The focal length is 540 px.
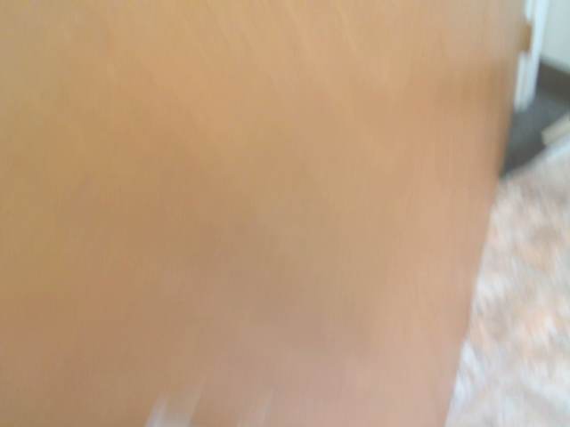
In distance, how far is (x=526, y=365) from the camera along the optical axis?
1.033m

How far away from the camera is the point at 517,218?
3.750 ft

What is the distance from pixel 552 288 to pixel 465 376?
0.245 metres

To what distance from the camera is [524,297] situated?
3.544 ft

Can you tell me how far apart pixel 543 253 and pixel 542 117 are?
0.318 meters

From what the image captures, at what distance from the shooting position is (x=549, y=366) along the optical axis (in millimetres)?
1021

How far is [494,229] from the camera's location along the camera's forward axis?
1.146 meters

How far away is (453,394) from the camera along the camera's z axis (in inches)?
41.27

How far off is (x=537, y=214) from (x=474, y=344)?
30.6 cm

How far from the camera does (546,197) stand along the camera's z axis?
3.765 feet

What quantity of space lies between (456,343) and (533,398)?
0.573ft

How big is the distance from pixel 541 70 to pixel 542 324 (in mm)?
577

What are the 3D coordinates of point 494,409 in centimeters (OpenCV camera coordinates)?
(39.0, 37.5, 101.8)

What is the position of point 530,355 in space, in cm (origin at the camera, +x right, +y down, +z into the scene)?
(46.6, 27.9, 103.8)

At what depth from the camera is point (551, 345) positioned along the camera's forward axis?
1035mm

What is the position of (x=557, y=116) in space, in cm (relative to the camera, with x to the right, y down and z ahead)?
(60.3, -20.4, 120.8)

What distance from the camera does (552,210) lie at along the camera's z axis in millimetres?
1134

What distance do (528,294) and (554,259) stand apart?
91 mm
